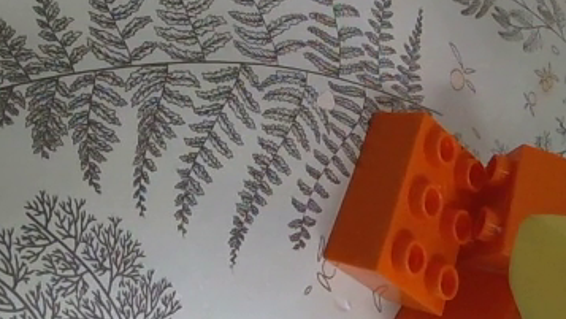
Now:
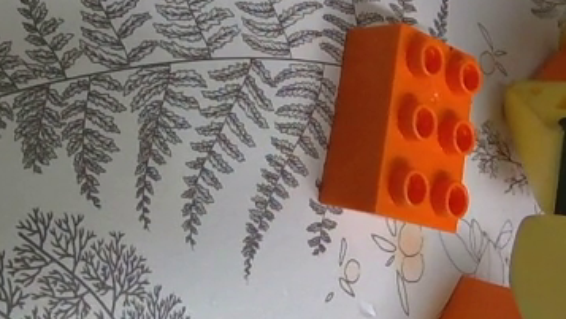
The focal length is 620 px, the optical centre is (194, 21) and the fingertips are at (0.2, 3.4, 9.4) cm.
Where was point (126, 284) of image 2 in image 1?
[121, 267]
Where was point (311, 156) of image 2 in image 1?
[294, 157]
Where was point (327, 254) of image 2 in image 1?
[306, 250]
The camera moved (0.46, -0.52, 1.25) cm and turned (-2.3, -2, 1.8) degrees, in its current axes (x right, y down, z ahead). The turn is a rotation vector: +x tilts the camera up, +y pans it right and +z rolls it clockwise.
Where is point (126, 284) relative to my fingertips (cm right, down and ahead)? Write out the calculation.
In image 1: (121, 267)
Lens distortion: small
With the camera's turn undone = (121, 267) rotated by (2.3, 2, -1.8) degrees = (151, 240)
Shift in y = 240 − 284 = -44 px
Pixels from centre = 240 − 21 = 219 px
Depth = (focal length × move down − pixels from centre × move ahead) / shift = (620 × (-0.52) − 219 × 1.25) / (-44) = (-322.4 − 273.75) / (-44) = -596.15 / (-44) = 13.5 cm
Right of the camera = (x − centre x) × depth / focal length = (126 − 194) × 13.5 / 620 = -1.5 cm
Down from the camera = (y − centre y) × depth / focal length = (284 − 21) × 13.5 / 620 = 5.7 cm
Offset = (right, down, depth) − fingertips = (-1.5, 5.7, 13.5) − (0.2, 3.4, 9.4) = (-1.7, 2.3, 4.1) cm
Is that point where the fingertips would close? no
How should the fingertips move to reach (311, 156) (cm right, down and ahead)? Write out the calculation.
In image 1: (294, 157)
Lens distortion: small
With the camera's turn undone = (294, 157) rotated by (2.3, 2, -1.8) degrees = (319, 128)
Shift in y = 128 − 156 = -28 px
Pixels from centre = 128 − 21 = 107 px
Depth = (focal length × move down − pixels from centre × move ahead) / shift = (620 × (-0.52) − 107 × 1.25) / (-28) = (-322.4 − 133.75) / (-28) = -456.15 / (-28) = 16.3 cm
Right of the camera = (x − centre x) × depth / focal length = (311 − 194) × 16.3 / 620 = 3.1 cm
Down from the camera = (y − centre y) × depth / focal length = (156 − 21) × 16.3 / 620 = 3.5 cm
Offset = (right, down, depth) − fingertips = (3.1, 3.5, 16.3) − (0.2, 3.4, 9.4) = (2.9, 0.1, 6.9) cm
Is that point where the fingertips would close? no
